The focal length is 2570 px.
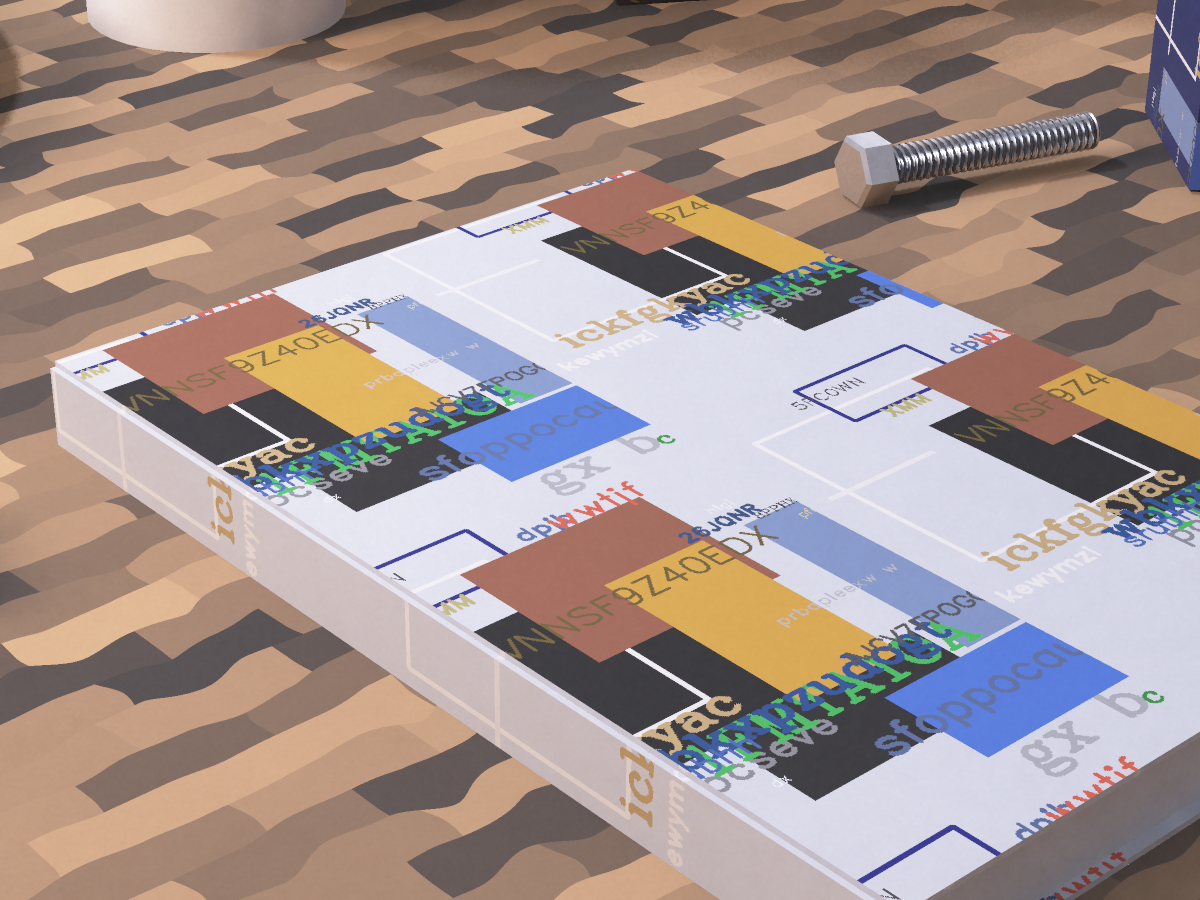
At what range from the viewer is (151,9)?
0.57 m

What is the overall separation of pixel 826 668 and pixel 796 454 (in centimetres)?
5.8

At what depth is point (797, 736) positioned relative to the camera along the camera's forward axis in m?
0.32

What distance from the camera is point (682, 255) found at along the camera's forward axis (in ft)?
1.46

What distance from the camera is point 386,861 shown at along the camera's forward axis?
0.32 metres

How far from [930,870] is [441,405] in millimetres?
130

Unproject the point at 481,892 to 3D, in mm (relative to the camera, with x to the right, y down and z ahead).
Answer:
(-14, 54, 315)

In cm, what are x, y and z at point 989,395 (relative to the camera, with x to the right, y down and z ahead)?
(6.1, -0.8, 40.0)

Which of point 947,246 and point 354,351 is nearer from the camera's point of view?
point 354,351

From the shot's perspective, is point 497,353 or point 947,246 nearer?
point 497,353

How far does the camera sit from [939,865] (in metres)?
0.30

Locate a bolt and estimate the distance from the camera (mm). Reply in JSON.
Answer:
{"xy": [892, 166], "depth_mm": 498}

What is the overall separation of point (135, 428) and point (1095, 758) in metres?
0.16

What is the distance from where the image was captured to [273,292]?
431mm

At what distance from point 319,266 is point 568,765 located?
0.17 m

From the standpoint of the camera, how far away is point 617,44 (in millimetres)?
584

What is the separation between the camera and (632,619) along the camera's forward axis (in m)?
0.34

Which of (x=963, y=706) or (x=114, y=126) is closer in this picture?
(x=963, y=706)
